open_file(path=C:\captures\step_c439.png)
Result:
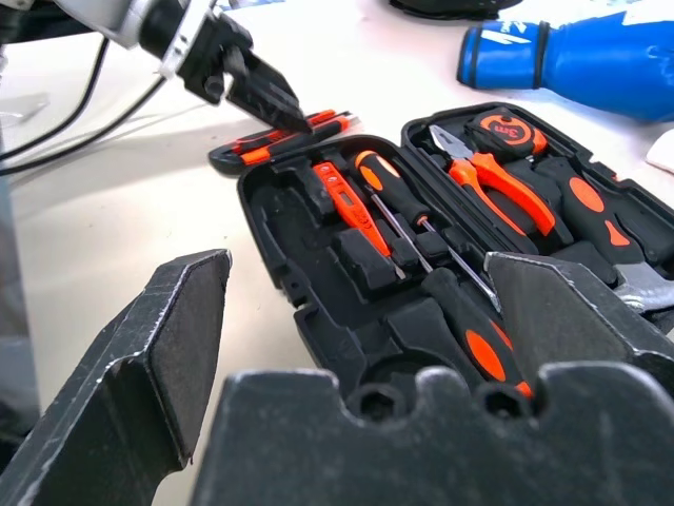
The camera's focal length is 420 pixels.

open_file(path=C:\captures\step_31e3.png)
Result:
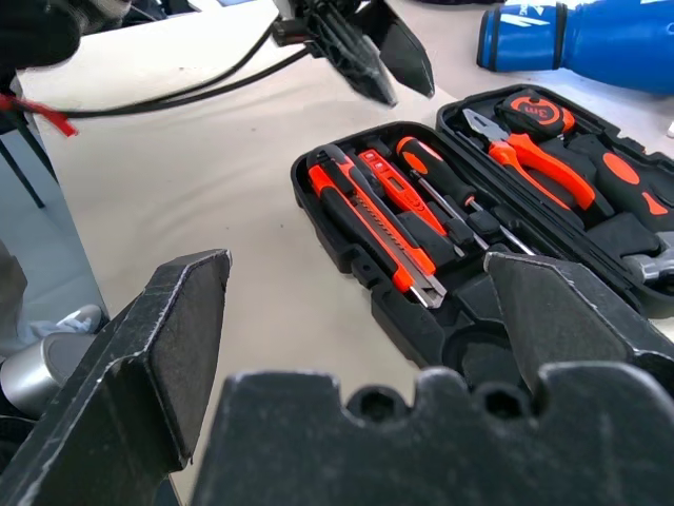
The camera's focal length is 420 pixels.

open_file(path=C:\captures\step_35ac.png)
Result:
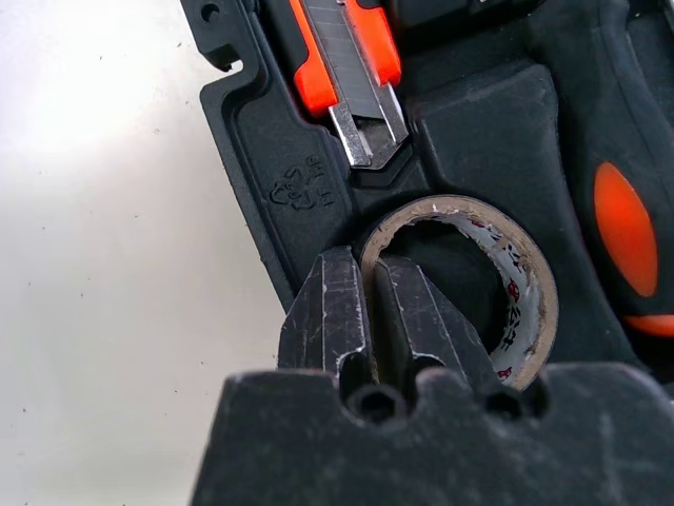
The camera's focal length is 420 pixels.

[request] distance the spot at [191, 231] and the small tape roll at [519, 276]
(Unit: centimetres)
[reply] 9.1 cm
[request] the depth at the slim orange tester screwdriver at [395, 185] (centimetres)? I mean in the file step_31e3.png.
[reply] 32.2 cm
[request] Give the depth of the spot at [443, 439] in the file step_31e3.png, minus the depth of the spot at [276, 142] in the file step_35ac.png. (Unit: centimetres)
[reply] -5.5 cm
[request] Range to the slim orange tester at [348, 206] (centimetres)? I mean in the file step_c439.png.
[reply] 30.0 cm
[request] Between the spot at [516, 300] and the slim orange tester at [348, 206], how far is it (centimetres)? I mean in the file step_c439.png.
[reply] 21.7 cm
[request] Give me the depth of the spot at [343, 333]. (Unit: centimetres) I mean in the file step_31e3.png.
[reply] 25.9 cm
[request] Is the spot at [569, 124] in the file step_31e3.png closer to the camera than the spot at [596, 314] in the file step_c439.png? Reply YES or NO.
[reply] NO
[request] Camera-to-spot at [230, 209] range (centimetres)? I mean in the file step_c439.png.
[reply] 32.4 cm
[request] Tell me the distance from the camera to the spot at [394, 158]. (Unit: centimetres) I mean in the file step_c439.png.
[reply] 33.8 cm
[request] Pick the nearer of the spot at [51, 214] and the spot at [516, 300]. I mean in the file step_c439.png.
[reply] the spot at [516, 300]
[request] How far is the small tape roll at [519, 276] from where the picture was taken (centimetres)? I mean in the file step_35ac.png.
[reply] 9.9 cm
